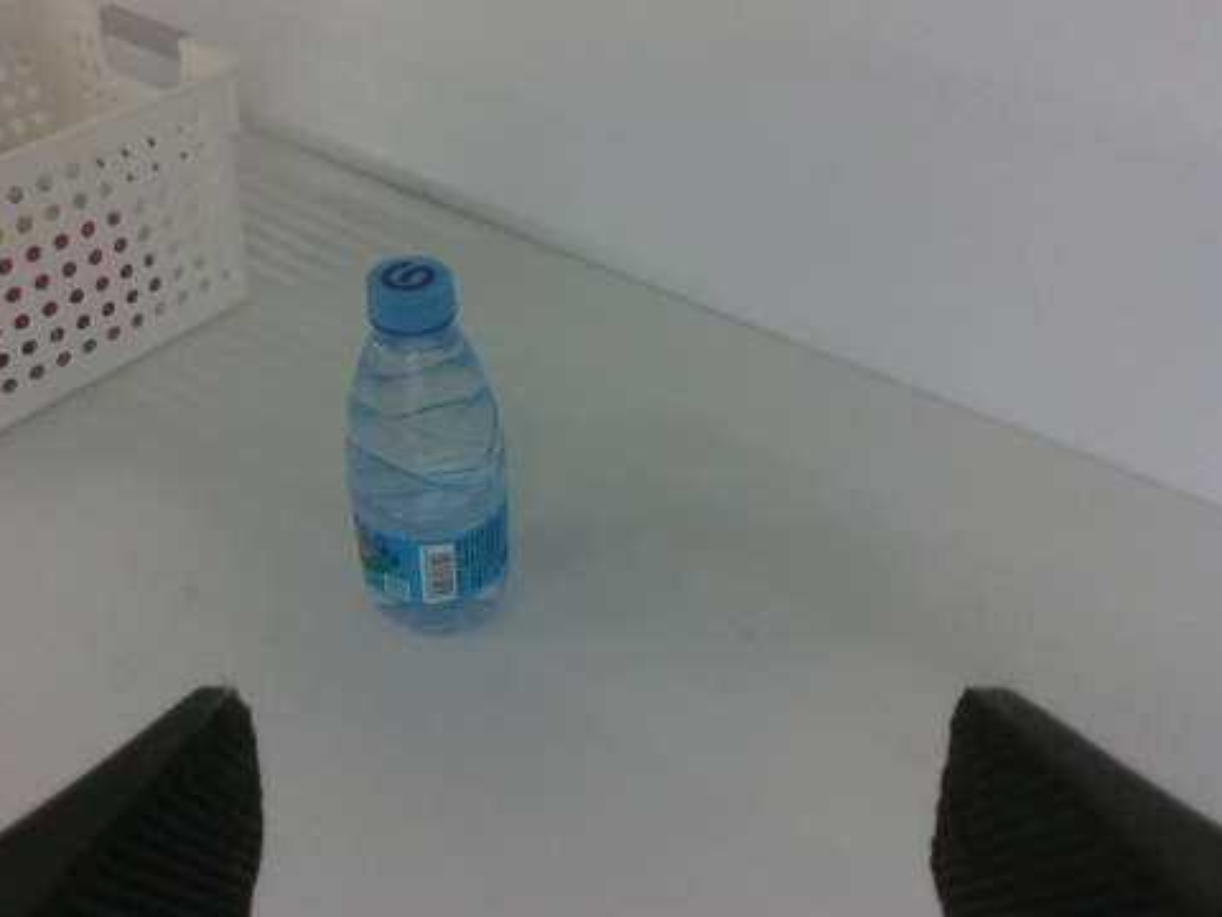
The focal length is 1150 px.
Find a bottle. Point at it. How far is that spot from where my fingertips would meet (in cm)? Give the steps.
Where the fingertips would meet: pixel (607, 765), depth ≈ 11.9 cm
Bottle: pixel (423, 416), depth ≈ 42.0 cm
Ahead = object depth - fingertip depth = 42.0 - 11.9 = 30.1 cm
Right of the fingertips ≈ -5.0 cm
Down from the fingertips ≈ -4.7 cm
Straight-line distance = sqrt(ahead^2 + right^2 + down^2) = sqrt(30.1^2 + (-5.0)^2 + (-4.7)^2) = 30.9 cm
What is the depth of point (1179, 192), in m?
0.505
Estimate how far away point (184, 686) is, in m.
0.486
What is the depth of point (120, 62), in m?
0.673
